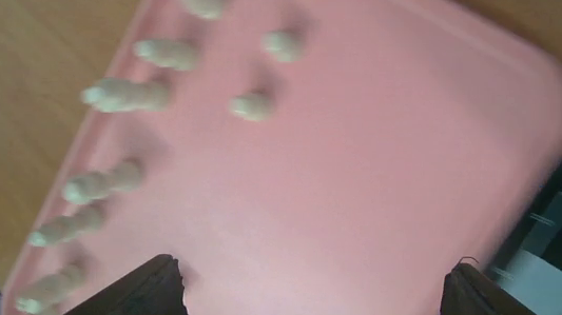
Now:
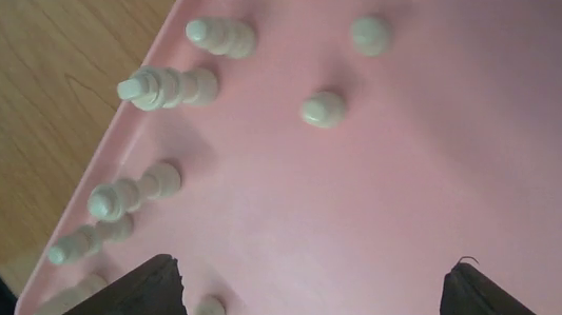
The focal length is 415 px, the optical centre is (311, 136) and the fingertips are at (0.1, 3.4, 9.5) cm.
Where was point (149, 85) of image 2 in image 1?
[110, 90]
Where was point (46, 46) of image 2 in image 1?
[24, 71]
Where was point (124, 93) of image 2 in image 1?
[89, 98]
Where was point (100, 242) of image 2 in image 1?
[75, 232]
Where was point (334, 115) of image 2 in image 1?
[264, 112]
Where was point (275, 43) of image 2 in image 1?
[212, 57]
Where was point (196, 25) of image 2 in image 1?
[146, 44]
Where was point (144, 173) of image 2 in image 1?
[111, 168]
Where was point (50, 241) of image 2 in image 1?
[31, 229]
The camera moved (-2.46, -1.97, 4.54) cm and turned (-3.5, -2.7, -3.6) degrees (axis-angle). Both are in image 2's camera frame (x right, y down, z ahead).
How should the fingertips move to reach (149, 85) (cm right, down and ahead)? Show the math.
Match in image 1: (110, 90)
Lens distortion: small
Without the rotation = (110, 90) rotated by (3.5, 2.7, 3.6) degrees = (136, 54)
Shift in y = 54 - 85 = -31 px
Pixels from centre = 54 - 136 = -82 px
Depth = (focal length * move down - pixels from centre * move ahead) / shift = (415 * (-1.97) - (-82) * 4.54) / (-31) = (-817.55 - (-372.28)) / (-31) = -445.27 / (-31) = 14.4 cm
Right of the camera = (x - centre x) * depth / focal length = (149 - 311) * 14.4 / 415 = -5.6 cm
Down from the camera = (y - centre y) * depth / focal length = (85 - 136) * 14.4 / 415 = -1.8 cm
From the fingertips = (right, down, depth) - fingertips = (-5.6, -1.8, 14.4) - (0.1, 3.4, 9.5) = (-5.7, -5.2, 4.9) cm
If I closed now, would that point be between the fingertips? no
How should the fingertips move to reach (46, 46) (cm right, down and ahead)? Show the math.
Match in image 1: (24, 71)
Lens distortion: small
Without the rotation = (24, 71) rotated by (3.5, 2.7, 3.6) degrees = (54, 30)
Shift in y = 30 - 46 = -16 px
Pixels from centre = 30 - 136 = -106 px
Depth = (focal length * move down - pixels from centre * move ahead) / shift = (415 * (-1.97) - (-106) * 4.54) / (-16) = (-817.55 - (-481.24)) / (-16) = -336.31 / (-16) = 21.0 cm
Right of the camera: about -13.6 cm
Down from the camera: about -4.6 cm
From the fingertips = (right, down, depth) - fingertips = (-13.6, -4.6, 21.0) - (0.1, 3.4, 9.5) = (-13.7, -8.0, 11.5) cm
If I closed now, would that point be between the fingertips? no
